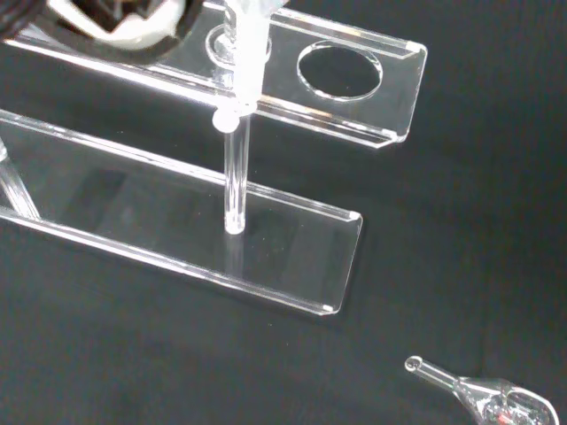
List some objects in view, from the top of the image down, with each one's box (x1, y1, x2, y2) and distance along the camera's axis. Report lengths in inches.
clear acrylic rack: [0, 1, 427, 315], 17.1 in
clear glass tube: [224, 115, 251, 235], 13.7 in
clear glass flask: [405, 356, 559, 425], 14.6 in

